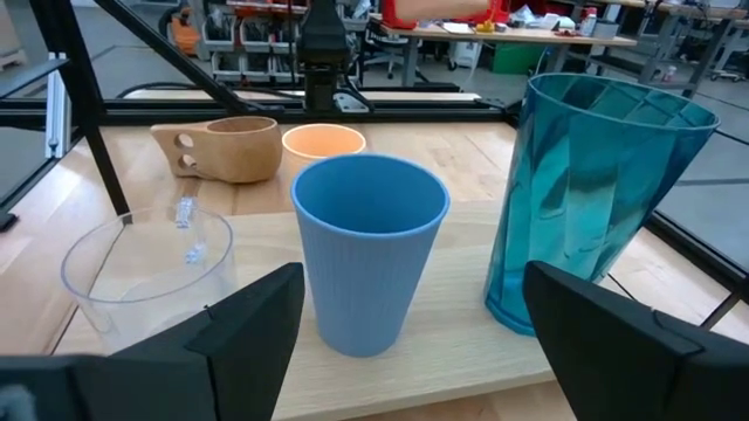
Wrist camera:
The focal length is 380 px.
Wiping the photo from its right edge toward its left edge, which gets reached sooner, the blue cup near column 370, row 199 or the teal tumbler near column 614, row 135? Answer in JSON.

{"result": "the teal tumbler"}

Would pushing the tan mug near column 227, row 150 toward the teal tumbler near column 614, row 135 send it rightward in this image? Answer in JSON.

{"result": "yes"}

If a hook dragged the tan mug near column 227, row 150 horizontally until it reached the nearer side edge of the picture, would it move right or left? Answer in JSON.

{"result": "left"}

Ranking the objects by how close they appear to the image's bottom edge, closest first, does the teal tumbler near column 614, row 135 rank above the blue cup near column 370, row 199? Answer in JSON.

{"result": "no"}

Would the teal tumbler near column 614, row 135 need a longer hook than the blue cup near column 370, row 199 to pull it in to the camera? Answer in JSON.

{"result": "no"}

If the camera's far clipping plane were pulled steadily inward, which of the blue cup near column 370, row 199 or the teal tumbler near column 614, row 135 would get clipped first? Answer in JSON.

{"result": "the blue cup"}

